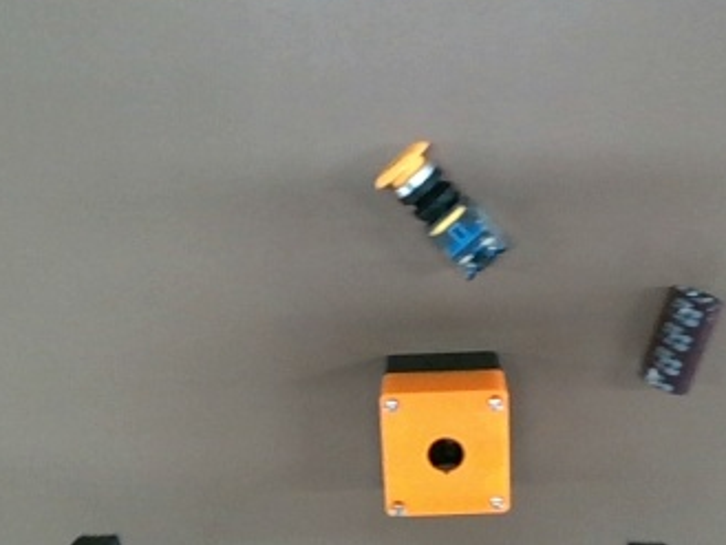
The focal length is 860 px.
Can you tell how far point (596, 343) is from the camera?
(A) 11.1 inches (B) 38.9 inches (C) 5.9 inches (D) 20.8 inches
(D)

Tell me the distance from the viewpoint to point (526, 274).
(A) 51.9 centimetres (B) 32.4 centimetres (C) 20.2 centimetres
(A)

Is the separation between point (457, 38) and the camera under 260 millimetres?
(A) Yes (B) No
(B)

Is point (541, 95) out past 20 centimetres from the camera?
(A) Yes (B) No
(A)

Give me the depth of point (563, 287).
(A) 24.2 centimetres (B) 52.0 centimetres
(B)

